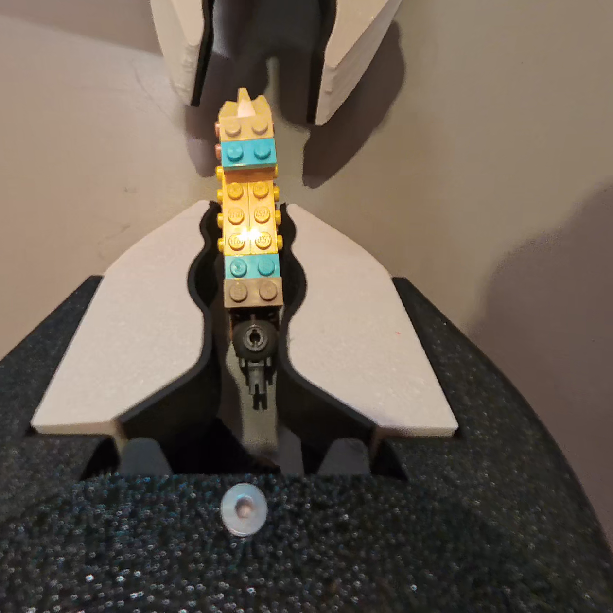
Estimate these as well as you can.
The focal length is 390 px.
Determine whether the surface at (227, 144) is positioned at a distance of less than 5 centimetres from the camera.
no

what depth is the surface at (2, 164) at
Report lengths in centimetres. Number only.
13.8

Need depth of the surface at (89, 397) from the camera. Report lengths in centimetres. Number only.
6.4

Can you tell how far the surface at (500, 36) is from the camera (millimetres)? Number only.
187

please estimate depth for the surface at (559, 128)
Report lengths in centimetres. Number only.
18.3

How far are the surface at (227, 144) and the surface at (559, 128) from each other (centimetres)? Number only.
15.8

